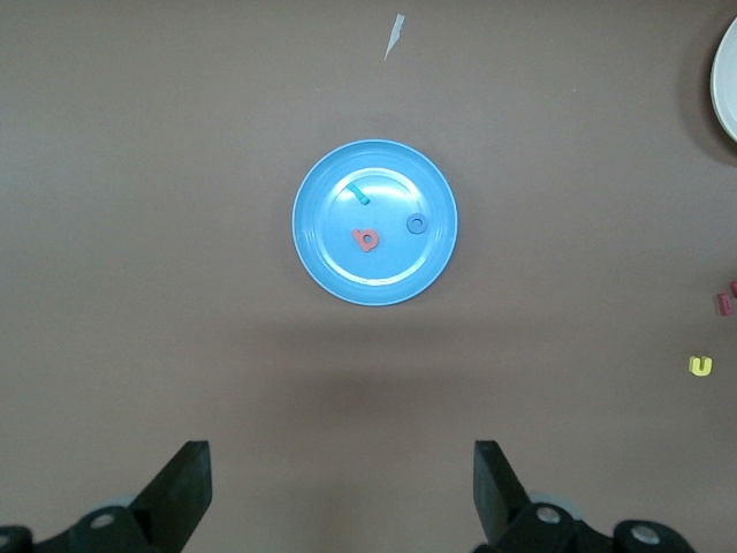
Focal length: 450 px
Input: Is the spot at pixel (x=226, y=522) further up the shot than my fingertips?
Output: No.
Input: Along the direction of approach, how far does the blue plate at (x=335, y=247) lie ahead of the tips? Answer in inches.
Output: About 15.7 inches along the axis.
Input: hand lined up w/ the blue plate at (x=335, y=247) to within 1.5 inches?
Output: no
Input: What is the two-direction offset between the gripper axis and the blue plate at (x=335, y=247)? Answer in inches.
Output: The gripper should go 1.4 inches to the left and 2.8 inches up.
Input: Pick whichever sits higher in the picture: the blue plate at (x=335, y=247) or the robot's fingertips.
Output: In the picture, the blue plate at (x=335, y=247) appears higher than the robot's fingertips.
